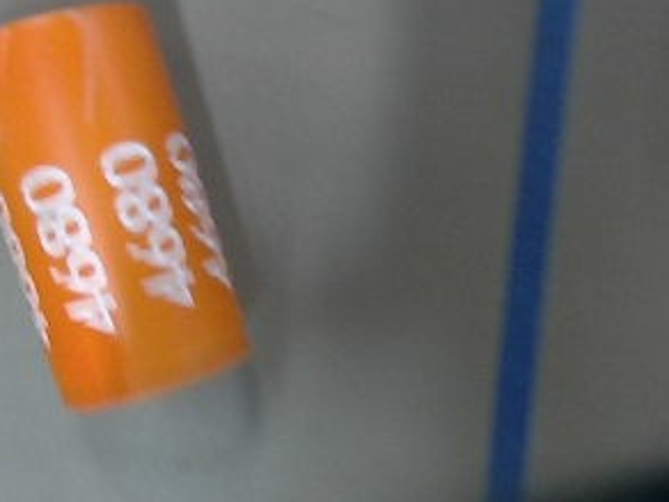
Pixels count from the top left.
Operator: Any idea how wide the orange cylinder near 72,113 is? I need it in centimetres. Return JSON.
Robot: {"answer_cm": 4.4}
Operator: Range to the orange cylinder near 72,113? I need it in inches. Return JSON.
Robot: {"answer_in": 8.8}
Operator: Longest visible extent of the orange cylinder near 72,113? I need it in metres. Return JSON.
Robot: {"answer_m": 0.083}
